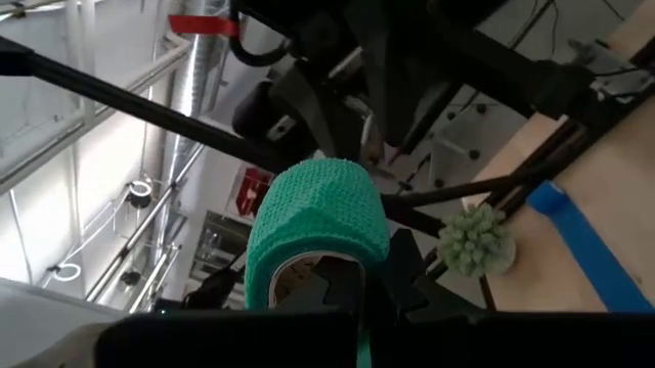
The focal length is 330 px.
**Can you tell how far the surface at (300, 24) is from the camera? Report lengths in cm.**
19

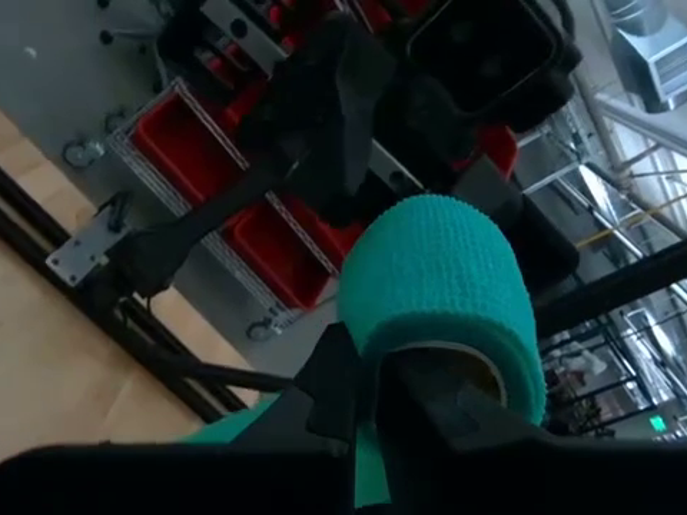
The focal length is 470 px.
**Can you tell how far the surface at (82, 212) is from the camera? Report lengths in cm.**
71

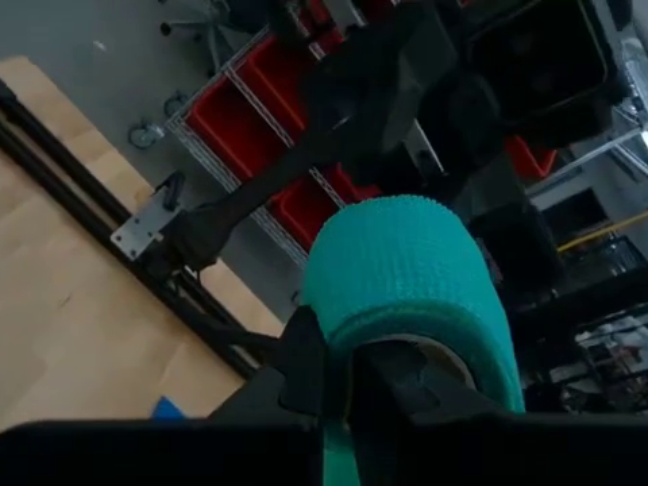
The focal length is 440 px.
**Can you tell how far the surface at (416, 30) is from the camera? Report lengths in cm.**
16

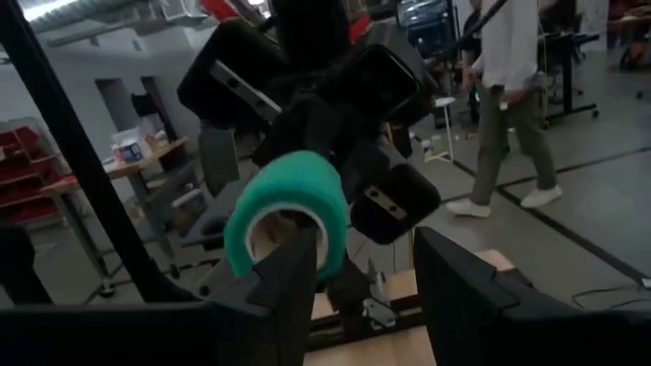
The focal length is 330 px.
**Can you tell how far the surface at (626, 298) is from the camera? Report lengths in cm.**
152

